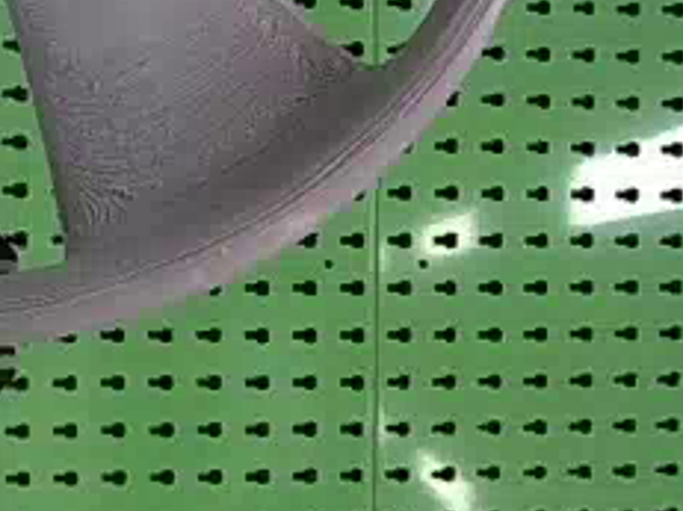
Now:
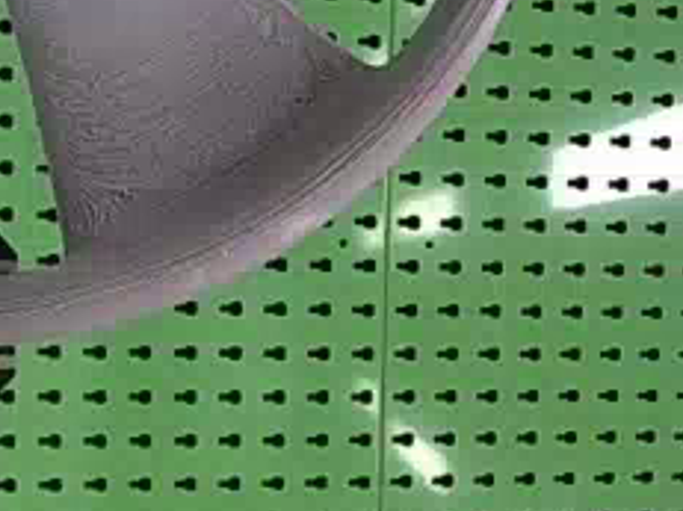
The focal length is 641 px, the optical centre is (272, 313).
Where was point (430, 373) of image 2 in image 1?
[425, 401]
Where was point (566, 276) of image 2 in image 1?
[573, 294]
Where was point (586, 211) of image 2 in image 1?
[593, 224]
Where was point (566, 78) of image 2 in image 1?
[566, 83]
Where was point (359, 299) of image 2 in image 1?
[347, 324]
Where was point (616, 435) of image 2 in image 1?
[635, 468]
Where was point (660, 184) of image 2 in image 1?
[674, 194]
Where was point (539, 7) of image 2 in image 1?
[535, 9]
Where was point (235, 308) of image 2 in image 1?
[213, 334]
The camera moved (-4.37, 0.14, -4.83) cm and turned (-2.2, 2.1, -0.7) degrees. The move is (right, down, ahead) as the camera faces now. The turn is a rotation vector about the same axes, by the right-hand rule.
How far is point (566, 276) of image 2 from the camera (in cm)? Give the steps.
In image 1: (573, 294)
Lens distortion: small
Corrected for the turn = (573, 294) rotated by (2.2, -2.1, 0.7) degrees = (546, 273)
Parallax in x = 546 - 566 = -20 px
Pixels from centre = 546 - 272 = 274 px
Depth = (focal length * move right - pixels from centre * move ahead) / parallax = (641 * (-4.37) - 274 * (-4.83)) / (-20) = (-2801.17 - (-1323.42)) / (-20) = -1477.75 / (-20) = 73.9 cm
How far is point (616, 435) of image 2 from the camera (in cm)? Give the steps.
In image 1: (635, 468)
Lens distortion: small
Corrected for the turn = (635, 468) rotated by (2.2, -2.1, 0.7) degrees = (600, 444)
Parallax in x = 600 - 616 = -16 px
Pixels from centre = 600 - 272 = 328 px
Depth = (focal length * move right - pixels from centre * move ahead) / parallax = (641 * (-4.37) - 328 * (-4.83)) / (-16) = (-2801.17 - (-1584.24)) / (-16) = -1216.93 / (-16) = 76.1 cm
